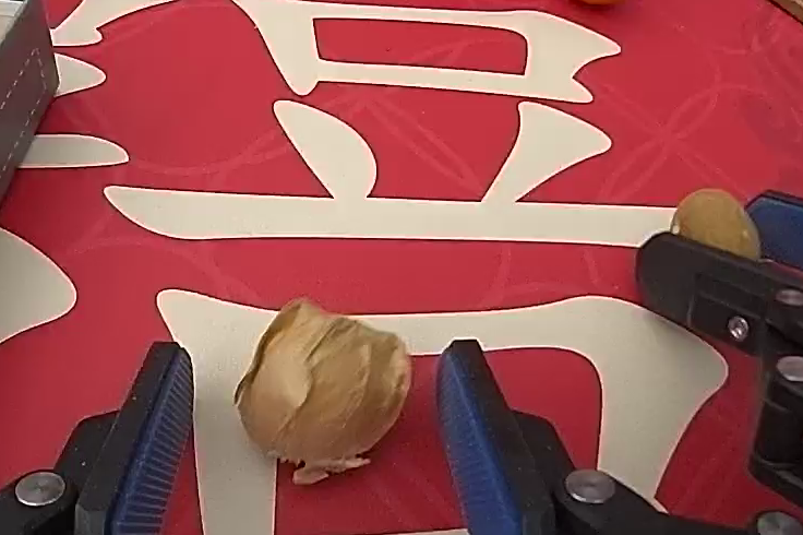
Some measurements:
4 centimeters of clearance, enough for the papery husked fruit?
Yes
